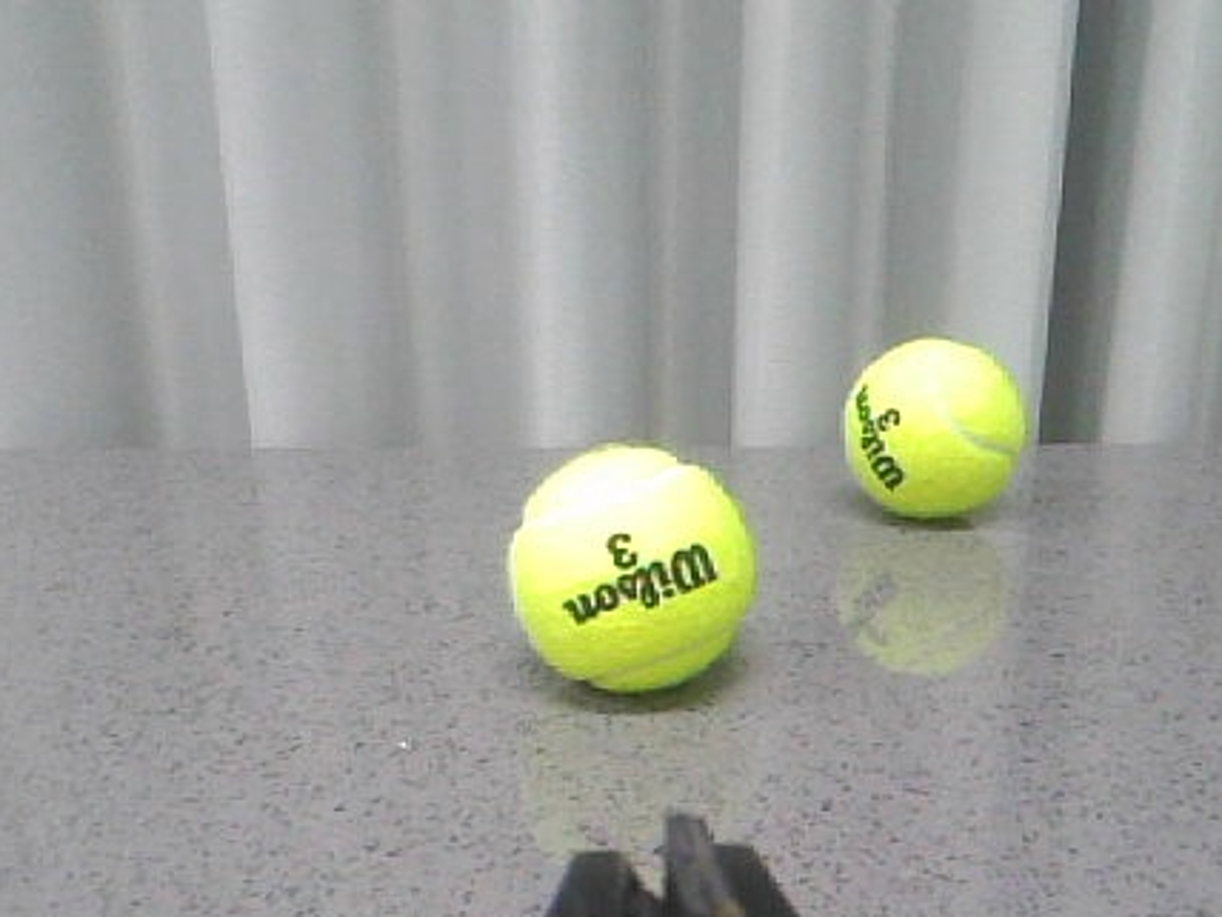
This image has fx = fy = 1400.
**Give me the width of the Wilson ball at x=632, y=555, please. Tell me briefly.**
I'd estimate 69 mm.

